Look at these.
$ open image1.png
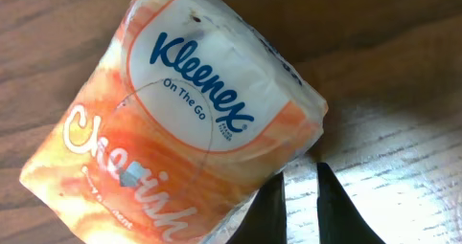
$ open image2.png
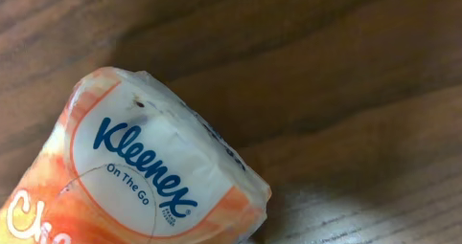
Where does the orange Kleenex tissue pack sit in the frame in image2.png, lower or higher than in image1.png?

lower

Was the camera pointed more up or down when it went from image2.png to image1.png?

down

